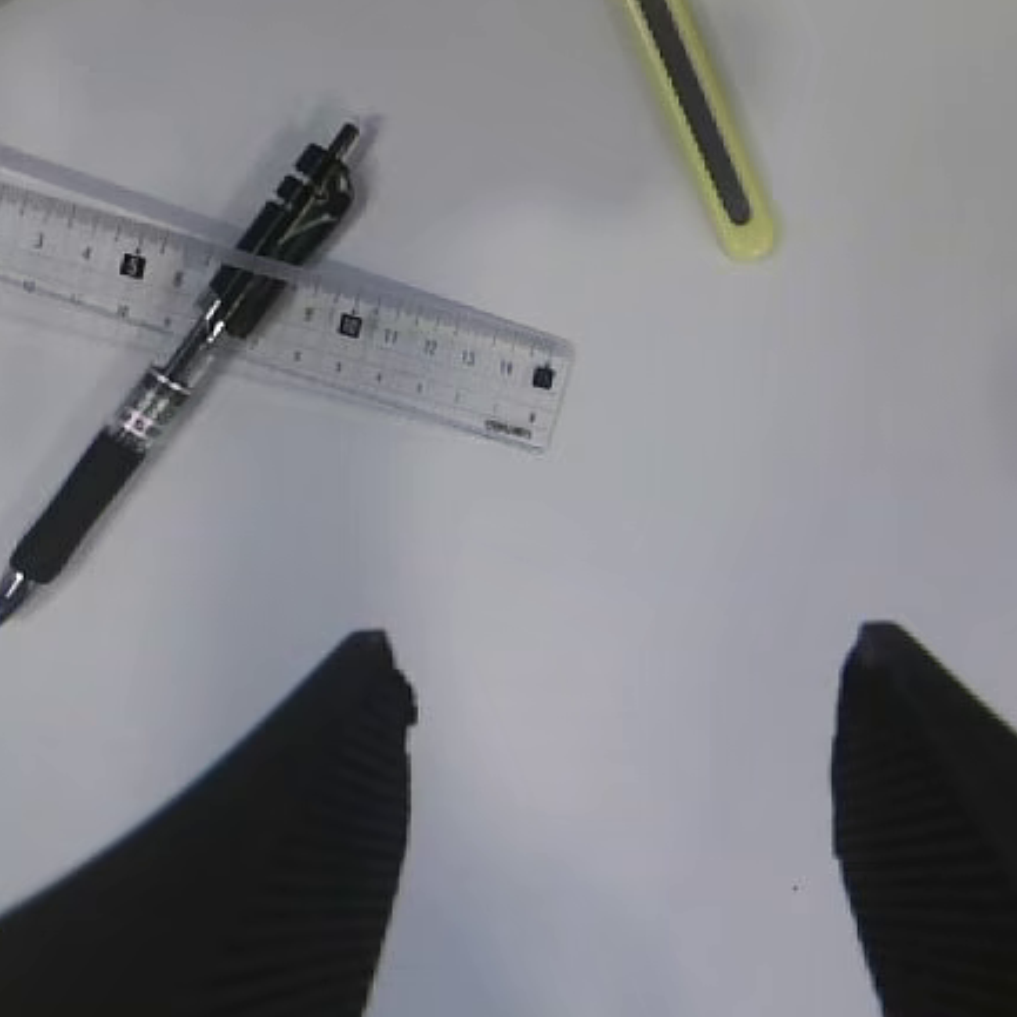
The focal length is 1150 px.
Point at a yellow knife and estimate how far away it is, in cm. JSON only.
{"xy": [682, 88], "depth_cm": 28.9}
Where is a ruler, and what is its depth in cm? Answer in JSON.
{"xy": [224, 290], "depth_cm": 27.4}
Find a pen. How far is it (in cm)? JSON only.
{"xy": [179, 372], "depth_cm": 27.6}
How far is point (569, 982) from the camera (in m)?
0.311
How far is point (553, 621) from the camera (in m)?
0.303
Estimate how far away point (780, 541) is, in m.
0.310
